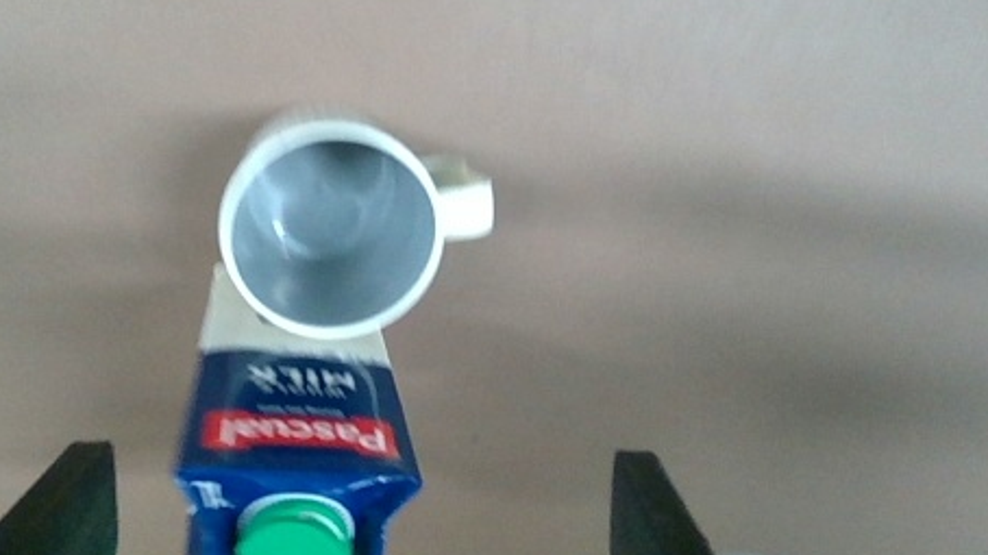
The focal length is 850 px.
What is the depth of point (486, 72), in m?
0.409
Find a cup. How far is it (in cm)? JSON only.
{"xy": [336, 220], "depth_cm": 41.1}
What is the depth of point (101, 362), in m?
0.407
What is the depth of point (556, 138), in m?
0.421
